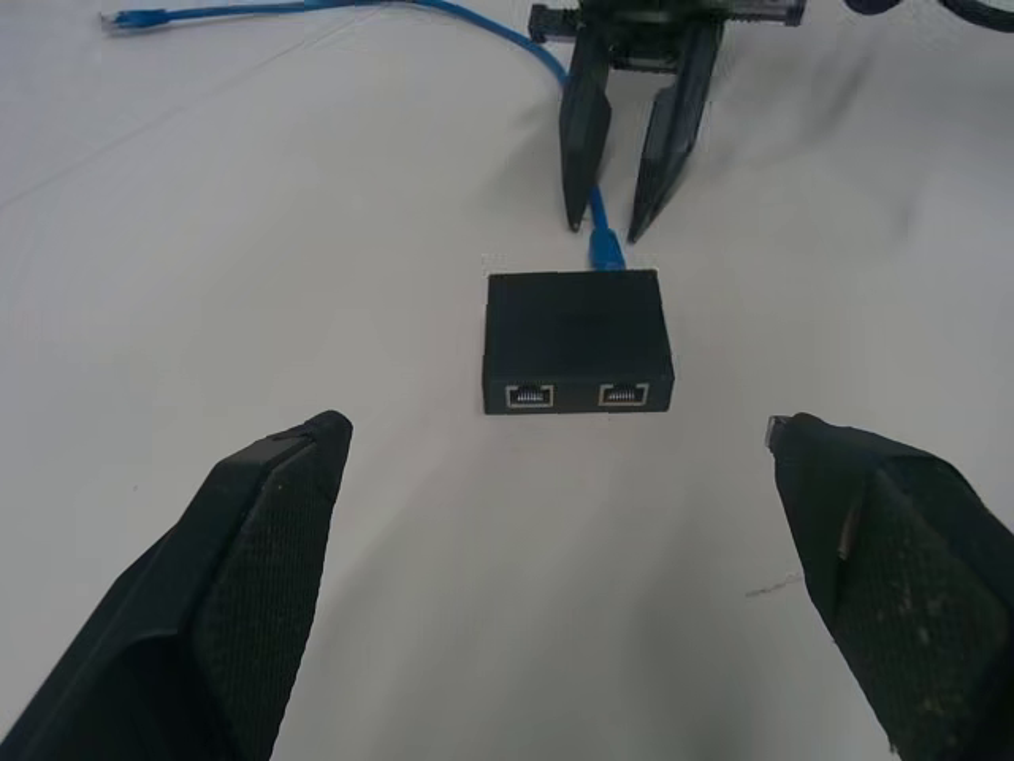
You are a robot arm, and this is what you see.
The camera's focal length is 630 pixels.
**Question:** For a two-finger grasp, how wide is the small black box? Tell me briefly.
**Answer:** Just about 52 millimeters.

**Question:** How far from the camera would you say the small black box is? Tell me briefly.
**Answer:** That's 178 millimeters.

